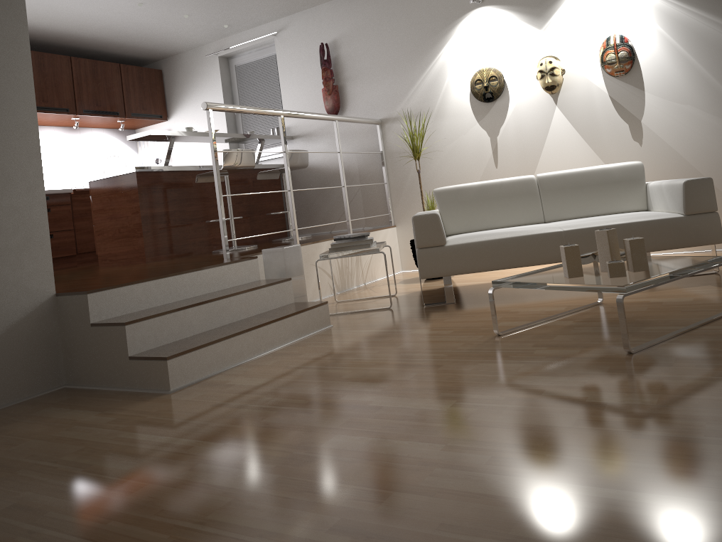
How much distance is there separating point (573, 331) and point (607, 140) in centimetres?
264

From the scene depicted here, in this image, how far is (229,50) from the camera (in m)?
6.80

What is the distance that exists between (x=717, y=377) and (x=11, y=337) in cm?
286

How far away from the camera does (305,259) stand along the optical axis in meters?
4.81

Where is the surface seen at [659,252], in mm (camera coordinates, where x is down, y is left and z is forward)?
(-149, -2316, 4857)

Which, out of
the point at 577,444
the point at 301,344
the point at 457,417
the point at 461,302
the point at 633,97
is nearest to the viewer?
the point at 577,444

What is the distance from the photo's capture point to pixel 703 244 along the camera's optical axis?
3.62 m

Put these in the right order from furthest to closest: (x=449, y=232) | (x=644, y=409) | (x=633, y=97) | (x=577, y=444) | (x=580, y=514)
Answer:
(x=633, y=97) > (x=449, y=232) > (x=644, y=409) > (x=577, y=444) > (x=580, y=514)

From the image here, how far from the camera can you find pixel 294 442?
197 cm

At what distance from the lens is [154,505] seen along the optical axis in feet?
5.50

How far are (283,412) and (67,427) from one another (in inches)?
33.9

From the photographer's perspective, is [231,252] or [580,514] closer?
[580,514]

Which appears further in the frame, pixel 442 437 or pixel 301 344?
pixel 301 344

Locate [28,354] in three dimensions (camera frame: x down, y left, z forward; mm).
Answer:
(381, 1549, 2997)

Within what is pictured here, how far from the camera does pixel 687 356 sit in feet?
7.42

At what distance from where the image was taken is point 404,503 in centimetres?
150

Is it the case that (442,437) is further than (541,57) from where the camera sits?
No

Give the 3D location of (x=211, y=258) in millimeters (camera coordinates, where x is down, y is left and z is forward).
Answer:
(-92, 1059, 4449)

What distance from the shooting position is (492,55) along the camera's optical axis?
5.25 metres

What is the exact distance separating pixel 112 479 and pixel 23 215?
164 cm

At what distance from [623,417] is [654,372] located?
1.39 feet

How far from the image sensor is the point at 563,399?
201 centimetres

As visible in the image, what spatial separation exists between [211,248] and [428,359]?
3.49 metres
